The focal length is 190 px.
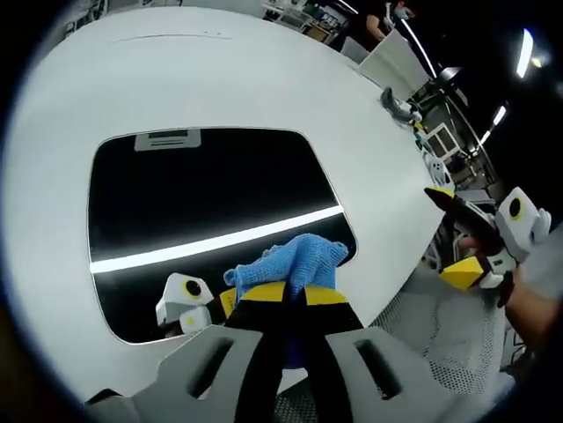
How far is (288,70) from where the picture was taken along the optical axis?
32.8 cm

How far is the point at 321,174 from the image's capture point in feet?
0.691

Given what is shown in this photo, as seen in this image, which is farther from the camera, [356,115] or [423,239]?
[356,115]

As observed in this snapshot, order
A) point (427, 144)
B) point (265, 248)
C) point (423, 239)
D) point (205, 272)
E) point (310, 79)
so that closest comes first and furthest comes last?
point (205, 272) < point (265, 248) < point (423, 239) < point (310, 79) < point (427, 144)

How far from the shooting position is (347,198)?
8.73 inches

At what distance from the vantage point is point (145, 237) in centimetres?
9.7

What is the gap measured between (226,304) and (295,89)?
338 millimetres

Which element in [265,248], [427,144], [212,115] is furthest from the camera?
[427,144]

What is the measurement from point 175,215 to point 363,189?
23.3 cm

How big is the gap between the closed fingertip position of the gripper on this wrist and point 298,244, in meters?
0.028

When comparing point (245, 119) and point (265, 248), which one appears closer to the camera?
point (265, 248)

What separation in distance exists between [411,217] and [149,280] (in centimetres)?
39.0

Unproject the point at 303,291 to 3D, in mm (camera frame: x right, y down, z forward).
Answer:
(9, 50, 104)

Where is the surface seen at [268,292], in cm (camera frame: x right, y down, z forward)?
(-1.1, 4.8, 9.9)

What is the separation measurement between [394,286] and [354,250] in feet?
0.304

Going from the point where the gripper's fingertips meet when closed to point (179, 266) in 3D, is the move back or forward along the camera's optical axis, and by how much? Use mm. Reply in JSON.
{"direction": "back", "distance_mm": 21}

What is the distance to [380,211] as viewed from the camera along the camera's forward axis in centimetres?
24.8

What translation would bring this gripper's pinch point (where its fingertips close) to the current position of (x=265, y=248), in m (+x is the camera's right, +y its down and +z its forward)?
(-0.015, -0.020, 0.016)

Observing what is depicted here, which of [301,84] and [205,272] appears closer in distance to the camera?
[205,272]

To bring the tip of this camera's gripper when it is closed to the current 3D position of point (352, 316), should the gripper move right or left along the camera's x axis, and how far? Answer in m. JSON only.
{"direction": "right", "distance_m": 0.032}

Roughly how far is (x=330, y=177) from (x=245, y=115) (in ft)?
0.415

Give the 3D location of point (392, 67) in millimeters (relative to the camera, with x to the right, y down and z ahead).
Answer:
(641, -868, 767)

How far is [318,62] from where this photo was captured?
1.632 feet

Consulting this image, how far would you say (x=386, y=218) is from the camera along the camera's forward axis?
0.821 feet

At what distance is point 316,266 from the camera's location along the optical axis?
12.1 centimetres

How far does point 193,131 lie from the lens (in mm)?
150

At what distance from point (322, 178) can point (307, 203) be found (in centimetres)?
4.4
